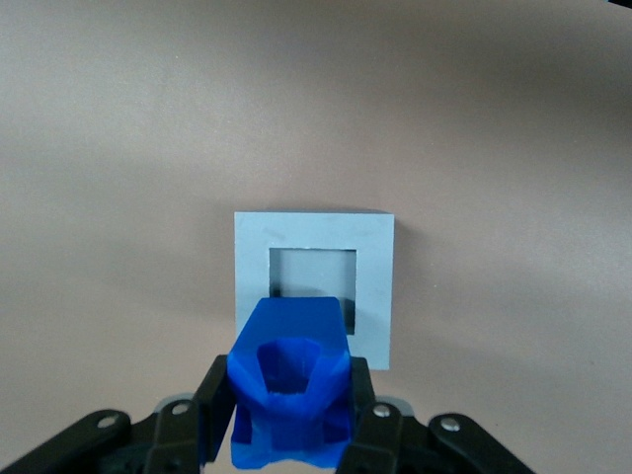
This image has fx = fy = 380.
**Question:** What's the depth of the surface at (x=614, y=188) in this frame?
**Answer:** 27.4cm

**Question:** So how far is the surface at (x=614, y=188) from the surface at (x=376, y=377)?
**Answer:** 22.5cm

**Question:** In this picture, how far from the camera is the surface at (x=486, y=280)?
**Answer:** 28.6cm

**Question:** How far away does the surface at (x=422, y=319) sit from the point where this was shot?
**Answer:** 29.2cm

